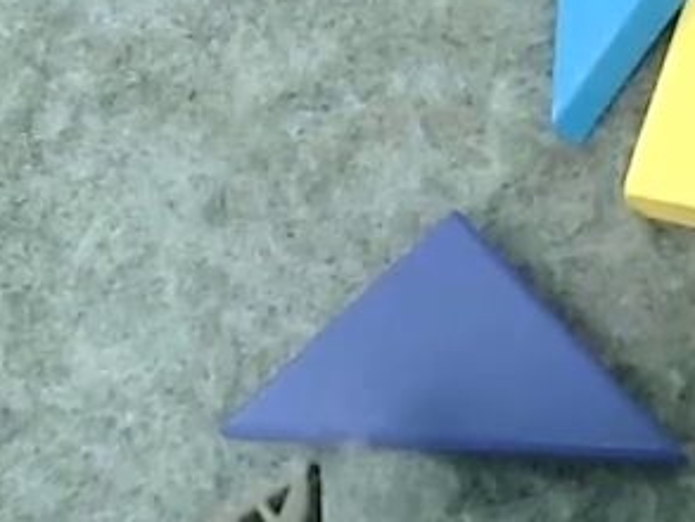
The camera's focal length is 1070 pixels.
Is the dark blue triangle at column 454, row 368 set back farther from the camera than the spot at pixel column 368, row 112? No
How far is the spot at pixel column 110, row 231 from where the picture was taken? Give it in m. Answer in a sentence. The distance between the lens and the spot at pixel column 110, row 231 is 0.191 meters.
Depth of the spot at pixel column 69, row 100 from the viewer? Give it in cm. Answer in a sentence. From the viewpoint of this photo, the spot at pixel column 69, row 100 is 20.4 centimeters away.
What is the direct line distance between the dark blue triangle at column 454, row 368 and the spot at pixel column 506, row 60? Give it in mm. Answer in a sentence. Between the dark blue triangle at column 454, row 368 and the spot at pixel column 506, row 60, the distance is 54 millimeters.
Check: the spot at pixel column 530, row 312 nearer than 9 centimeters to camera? No
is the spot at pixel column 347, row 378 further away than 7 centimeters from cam Yes
